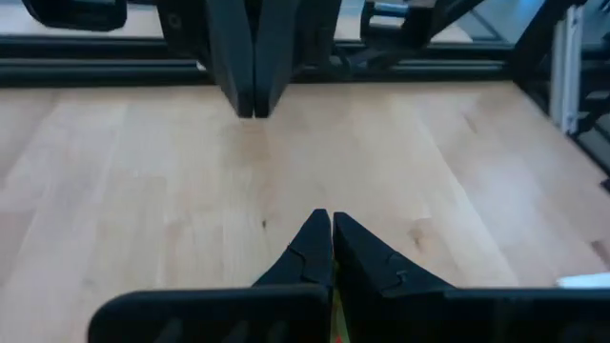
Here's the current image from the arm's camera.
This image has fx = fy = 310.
(1) Give me the range from the camera to the surface at <18, 22>.
Solution: About 0.373 meters from the camera.
(2) Give me the range from the camera to the surface at <568, 100>.
Solution: About 0.380 meters from the camera.
(3) Give me the range from the camera to the surface at <30, 25>.
Solution: About 0.369 meters from the camera.
(4) Give me the range from the camera to the surface at <199, 232>.
Solution: About 0.244 meters from the camera.
